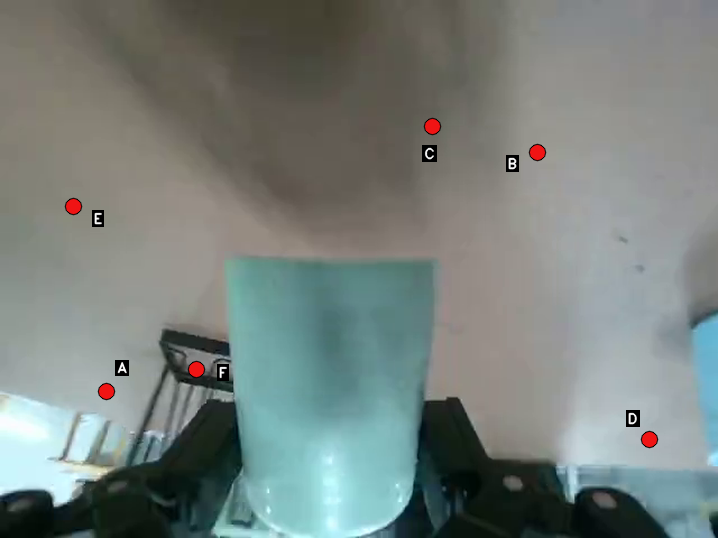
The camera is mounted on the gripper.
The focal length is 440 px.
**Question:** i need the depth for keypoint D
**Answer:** About 51.8 cm from the camera.

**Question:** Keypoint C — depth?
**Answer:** 18.3 cm.

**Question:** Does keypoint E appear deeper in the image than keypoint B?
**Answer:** yep

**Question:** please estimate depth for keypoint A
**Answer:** 65.8 cm or so.

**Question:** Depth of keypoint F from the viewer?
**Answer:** It's about 47.5 cm away.

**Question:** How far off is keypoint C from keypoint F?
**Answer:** That's roughly 39.8 cm.

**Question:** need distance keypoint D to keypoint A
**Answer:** About 75.1 cm apart.

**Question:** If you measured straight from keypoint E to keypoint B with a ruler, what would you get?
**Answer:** Roughly 26.4 cm.

